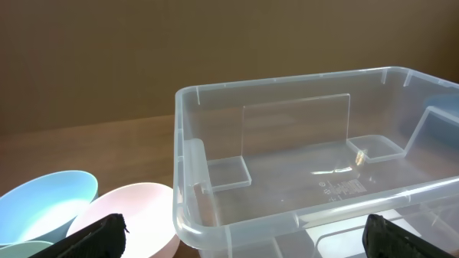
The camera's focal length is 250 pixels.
If you guide a person facing the camera toward the light blue bowl near (41, 206) by clock directions, with 12 straight ahead, is it closer to 9 o'clock or 3 o'clock?
3 o'clock
Which way, right or left, should the robot turn its wrist to bring the light blue bowl near (41, 206) to the middle of the picture?
Left
To drag the pink bowl near (140, 200) toward the middle of the image, which side of it do you hold, left or right?
Right
